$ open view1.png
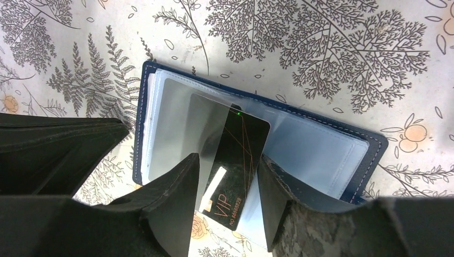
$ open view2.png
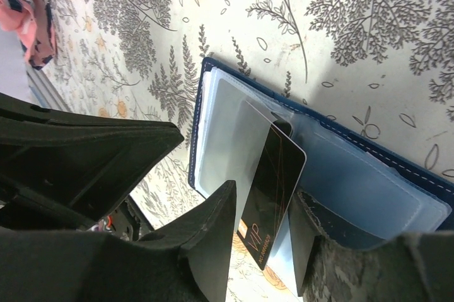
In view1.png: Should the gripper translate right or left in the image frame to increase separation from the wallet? left
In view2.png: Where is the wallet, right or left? right
